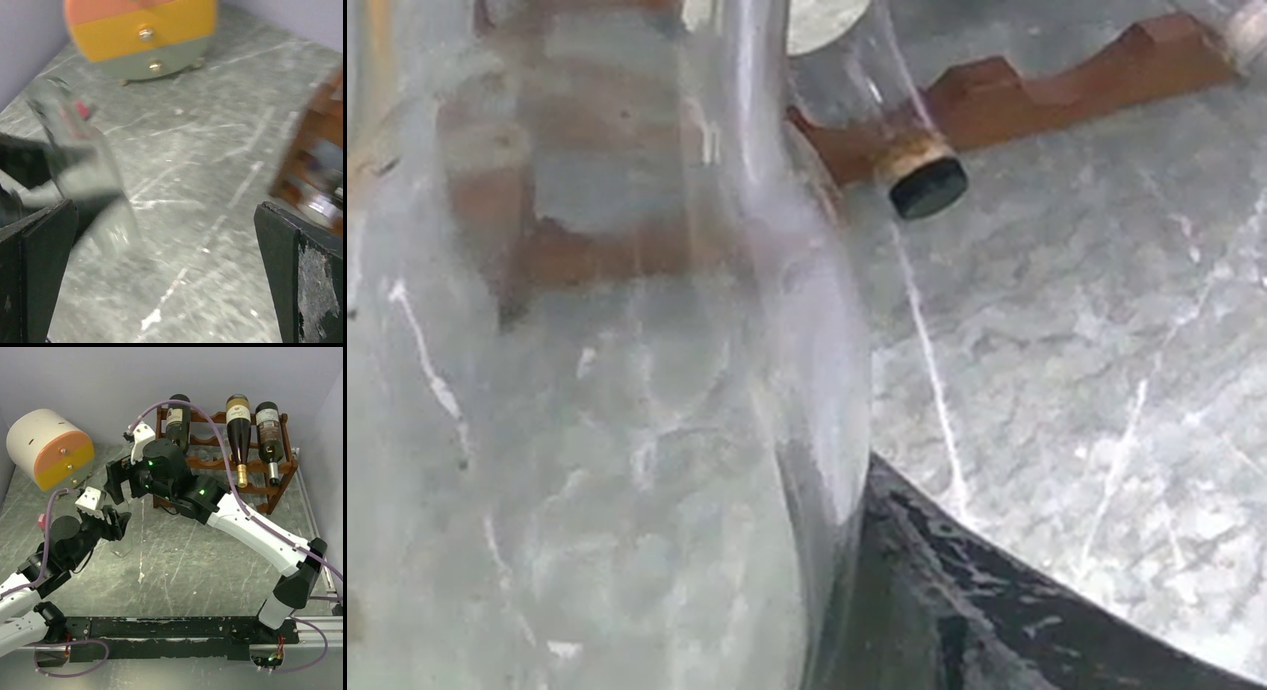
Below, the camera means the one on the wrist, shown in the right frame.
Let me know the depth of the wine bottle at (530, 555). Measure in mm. 99 mm
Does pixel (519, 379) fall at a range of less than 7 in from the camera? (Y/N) Y
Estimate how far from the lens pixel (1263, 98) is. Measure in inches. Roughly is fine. 24 in
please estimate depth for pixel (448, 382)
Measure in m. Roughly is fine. 0.10 m
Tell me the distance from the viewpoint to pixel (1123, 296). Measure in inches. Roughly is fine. 21 in
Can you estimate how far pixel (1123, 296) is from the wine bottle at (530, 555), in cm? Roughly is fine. 45 cm
